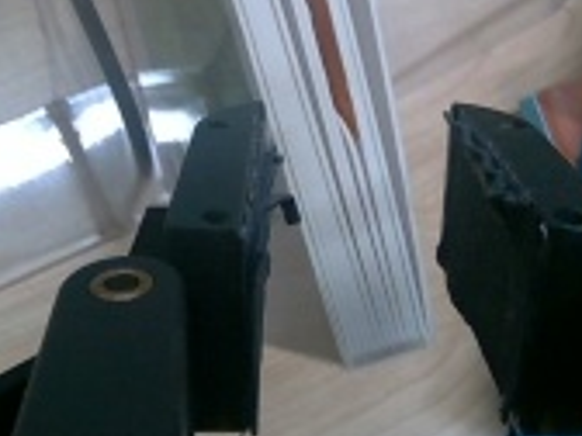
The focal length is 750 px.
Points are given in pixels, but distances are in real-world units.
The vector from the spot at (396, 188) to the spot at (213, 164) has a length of 0.029 metres.
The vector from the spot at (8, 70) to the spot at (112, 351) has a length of 0.196 metres.
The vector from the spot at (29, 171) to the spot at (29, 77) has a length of 0.030 metres.
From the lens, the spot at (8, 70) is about 0.236 metres away.
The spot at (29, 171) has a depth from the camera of 0.235 metres.
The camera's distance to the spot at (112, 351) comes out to 0.064 metres.
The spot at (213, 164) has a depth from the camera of 0.089 metres.
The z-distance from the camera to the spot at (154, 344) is 0.065 metres.
